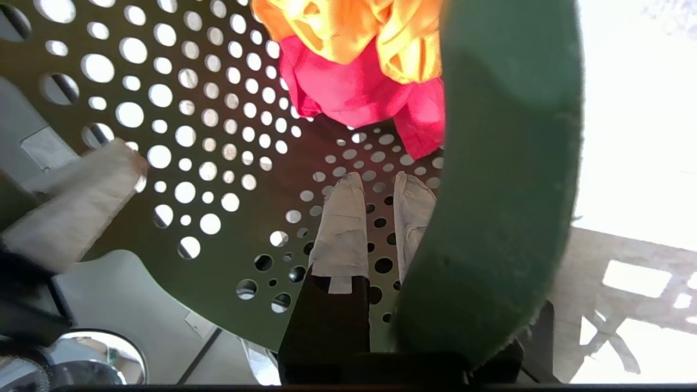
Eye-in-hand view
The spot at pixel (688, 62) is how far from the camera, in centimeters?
27.4 cm
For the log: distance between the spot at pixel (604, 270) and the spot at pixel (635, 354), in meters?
0.219 m
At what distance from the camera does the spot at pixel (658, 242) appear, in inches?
16.0 in
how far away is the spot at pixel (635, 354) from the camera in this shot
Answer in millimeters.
568 mm
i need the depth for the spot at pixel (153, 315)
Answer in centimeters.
110.4 cm
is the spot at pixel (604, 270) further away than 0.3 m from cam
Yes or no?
Yes
